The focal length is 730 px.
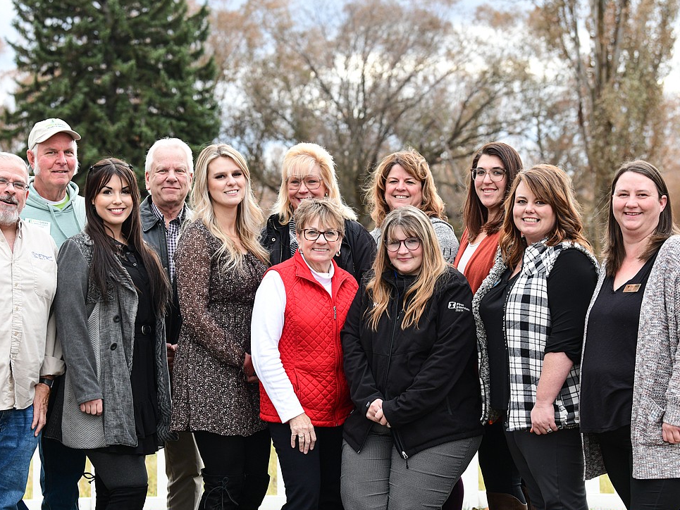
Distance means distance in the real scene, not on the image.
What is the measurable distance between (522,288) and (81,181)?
876 inches

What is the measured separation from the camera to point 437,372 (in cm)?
350

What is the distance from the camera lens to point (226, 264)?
381 cm

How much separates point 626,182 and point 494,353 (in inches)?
40.4

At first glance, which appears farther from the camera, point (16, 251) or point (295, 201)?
point (295, 201)

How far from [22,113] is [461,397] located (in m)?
25.6

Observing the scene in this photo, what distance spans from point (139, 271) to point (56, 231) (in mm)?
808

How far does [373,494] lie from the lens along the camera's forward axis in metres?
3.54

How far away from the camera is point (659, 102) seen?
1612cm

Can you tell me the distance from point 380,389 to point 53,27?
25.8 m

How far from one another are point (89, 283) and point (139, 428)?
0.77 meters

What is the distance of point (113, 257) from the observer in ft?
11.8

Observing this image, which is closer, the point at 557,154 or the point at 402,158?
the point at 402,158

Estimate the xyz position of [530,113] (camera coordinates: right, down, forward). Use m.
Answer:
(6.51, -4.82, 24.99)

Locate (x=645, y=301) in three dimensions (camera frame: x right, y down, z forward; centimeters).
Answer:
(133, 20, 321)

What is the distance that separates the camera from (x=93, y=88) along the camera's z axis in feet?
82.3

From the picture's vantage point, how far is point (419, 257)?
367 centimetres

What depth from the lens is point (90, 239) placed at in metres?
3.67

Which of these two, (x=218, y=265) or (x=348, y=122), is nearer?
(x=218, y=265)

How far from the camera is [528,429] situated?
3.48 metres

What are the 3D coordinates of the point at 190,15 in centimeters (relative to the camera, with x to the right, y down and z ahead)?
(-633, -1017, 3048)

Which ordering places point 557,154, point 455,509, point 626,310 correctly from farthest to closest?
point 557,154 > point 455,509 > point 626,310

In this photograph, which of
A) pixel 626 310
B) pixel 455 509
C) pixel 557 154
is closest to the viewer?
pixel 626 310
